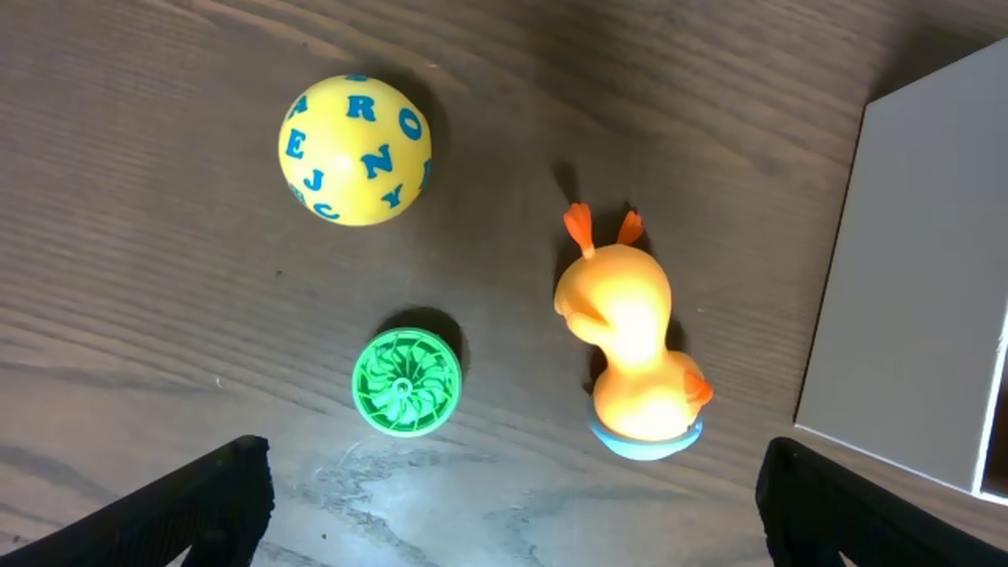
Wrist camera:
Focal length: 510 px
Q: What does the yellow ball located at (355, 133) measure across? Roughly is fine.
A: 6 centimeters
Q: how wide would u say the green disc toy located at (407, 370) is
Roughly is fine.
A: 5 centimeters
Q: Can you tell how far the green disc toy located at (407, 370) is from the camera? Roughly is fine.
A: 24 centimeters
